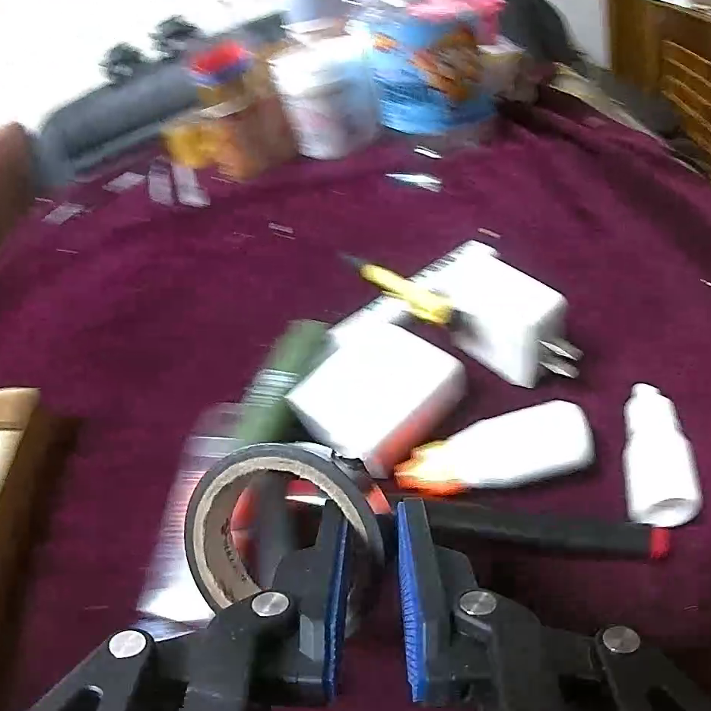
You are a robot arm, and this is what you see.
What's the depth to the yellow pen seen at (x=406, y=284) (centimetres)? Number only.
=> 24.0
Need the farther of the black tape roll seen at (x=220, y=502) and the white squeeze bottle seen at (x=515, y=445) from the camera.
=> white squeeze bottle
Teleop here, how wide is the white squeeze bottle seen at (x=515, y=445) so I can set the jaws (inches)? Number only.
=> 1.1
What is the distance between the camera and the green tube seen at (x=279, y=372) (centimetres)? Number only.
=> 21.4
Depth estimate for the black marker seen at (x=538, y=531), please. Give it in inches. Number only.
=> 6.0
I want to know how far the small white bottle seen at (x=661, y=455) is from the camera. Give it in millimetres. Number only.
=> 151
